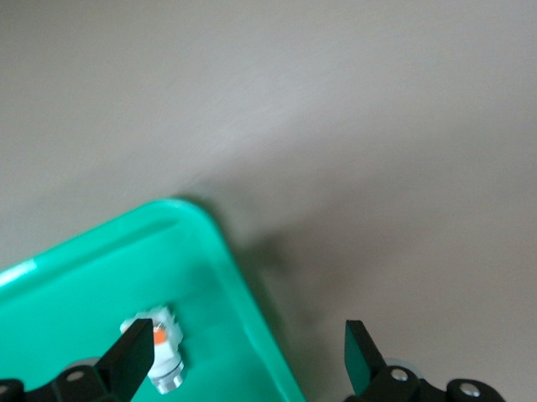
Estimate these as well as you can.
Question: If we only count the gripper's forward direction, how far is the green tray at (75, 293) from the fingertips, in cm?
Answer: 10.2 cm

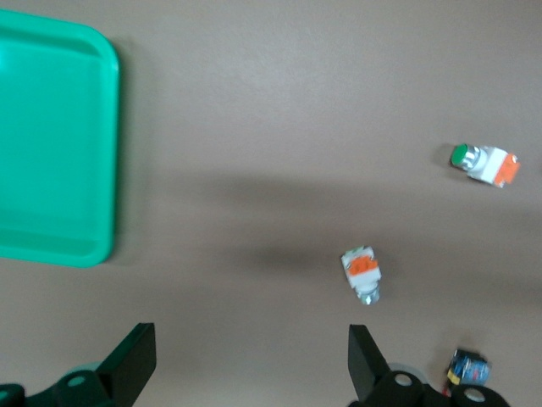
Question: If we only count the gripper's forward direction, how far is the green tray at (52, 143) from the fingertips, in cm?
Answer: 22.4 cm

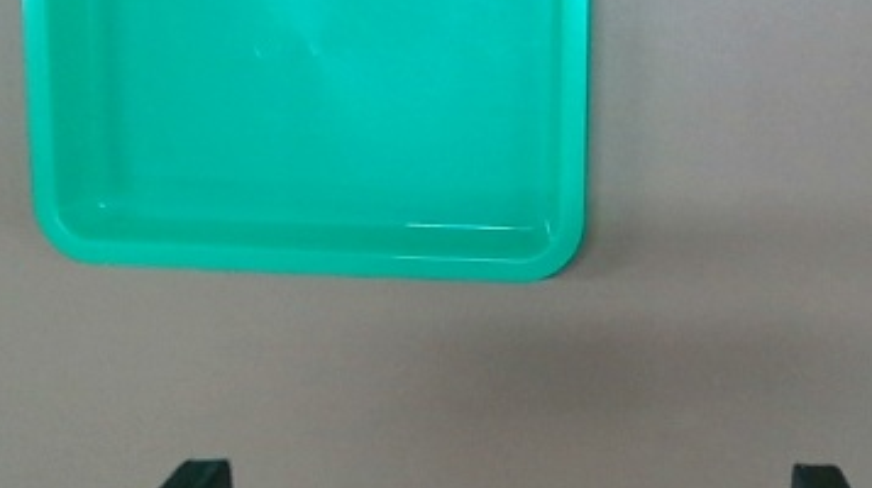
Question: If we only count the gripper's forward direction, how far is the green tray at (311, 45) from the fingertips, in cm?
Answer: 41.2 cm

